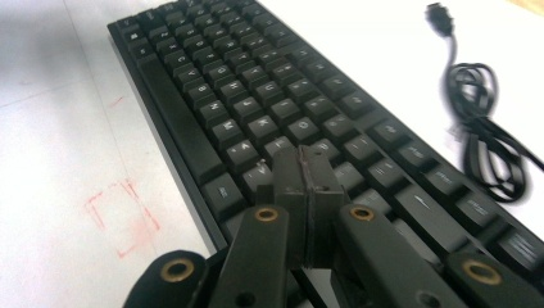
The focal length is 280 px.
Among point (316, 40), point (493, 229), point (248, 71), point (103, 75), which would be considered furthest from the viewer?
point (316, 40)

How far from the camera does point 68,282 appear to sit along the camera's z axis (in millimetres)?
135

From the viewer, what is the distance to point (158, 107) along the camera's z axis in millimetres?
181

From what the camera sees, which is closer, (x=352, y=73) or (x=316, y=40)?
(x=352, y=73)

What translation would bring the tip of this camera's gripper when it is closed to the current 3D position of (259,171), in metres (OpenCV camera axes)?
(-0.015, 0.003, 0.034)

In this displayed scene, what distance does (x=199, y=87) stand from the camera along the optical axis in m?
0.18

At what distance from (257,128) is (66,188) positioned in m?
0.12

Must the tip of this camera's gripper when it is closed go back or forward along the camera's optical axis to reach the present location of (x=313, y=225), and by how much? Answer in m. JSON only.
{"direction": "back", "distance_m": 0.034}

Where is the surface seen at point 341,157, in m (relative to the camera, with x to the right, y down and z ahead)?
(0.039, 0.002, 0.153)

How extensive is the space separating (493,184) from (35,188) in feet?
0.86

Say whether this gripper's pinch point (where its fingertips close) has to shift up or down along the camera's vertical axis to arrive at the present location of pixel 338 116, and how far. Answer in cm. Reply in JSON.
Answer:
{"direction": "up", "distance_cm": 2.9}

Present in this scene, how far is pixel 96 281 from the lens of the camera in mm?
136

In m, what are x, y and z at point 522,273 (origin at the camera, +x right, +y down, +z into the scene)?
(0.106, 0.051, 0.117)

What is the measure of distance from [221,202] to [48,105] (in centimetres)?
16.4

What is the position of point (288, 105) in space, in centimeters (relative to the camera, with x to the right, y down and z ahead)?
(1.0, -2.9, 17.2)

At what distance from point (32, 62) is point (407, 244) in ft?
0.99

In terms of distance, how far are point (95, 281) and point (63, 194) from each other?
0.06 meters

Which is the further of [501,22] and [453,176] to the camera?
[501,22]

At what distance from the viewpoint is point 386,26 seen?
26.2 cm

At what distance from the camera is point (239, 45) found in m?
0.21

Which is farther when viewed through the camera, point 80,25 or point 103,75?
point 80,25

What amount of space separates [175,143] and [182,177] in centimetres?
2.4

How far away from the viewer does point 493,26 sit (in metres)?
0.26

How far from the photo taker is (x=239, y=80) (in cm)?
19.3

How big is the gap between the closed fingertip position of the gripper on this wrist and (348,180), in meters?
0.04

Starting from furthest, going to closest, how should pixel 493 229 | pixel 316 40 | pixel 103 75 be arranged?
pixel 316 40 → pixel 103 75 → pixel 493 229

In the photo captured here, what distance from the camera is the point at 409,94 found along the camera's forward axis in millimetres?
210
